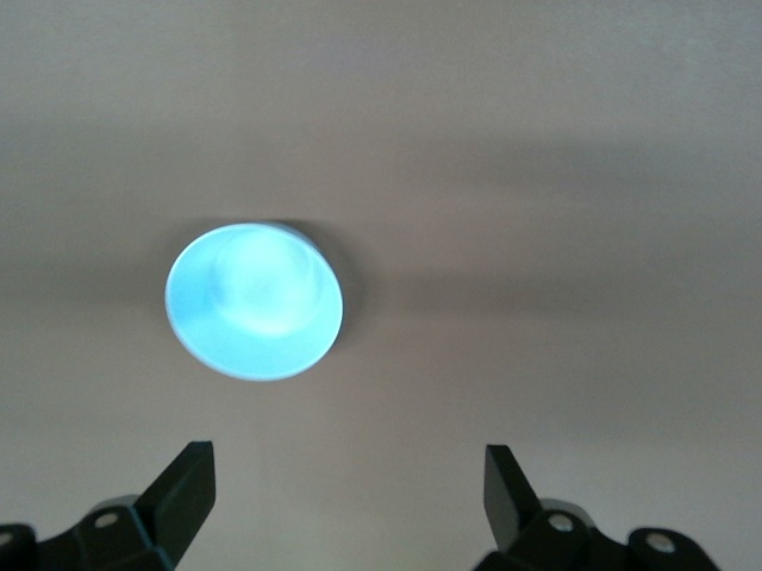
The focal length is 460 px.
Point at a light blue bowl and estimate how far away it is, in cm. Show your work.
Position in the image: (253, 296)
Edges: (254, 224), (254, 380)
Apparent size = 380 - 224 = 156 px
Real size ≈ 11.6 cm
Depth = focal length × real size / apparent size = 460 × 11.6 / 156 = 34.2 cm
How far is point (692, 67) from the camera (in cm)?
30.2
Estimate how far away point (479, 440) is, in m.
0.431
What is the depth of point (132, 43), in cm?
28.7
